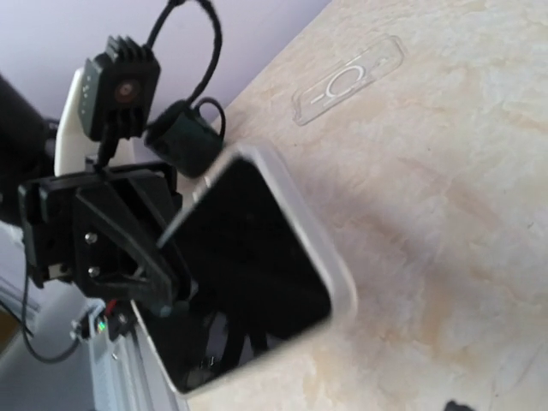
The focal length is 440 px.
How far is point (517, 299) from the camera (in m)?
0.244
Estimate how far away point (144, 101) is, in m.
0.226
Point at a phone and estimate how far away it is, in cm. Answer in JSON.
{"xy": [272, 282], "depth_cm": 15.6}
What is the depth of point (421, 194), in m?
0.347
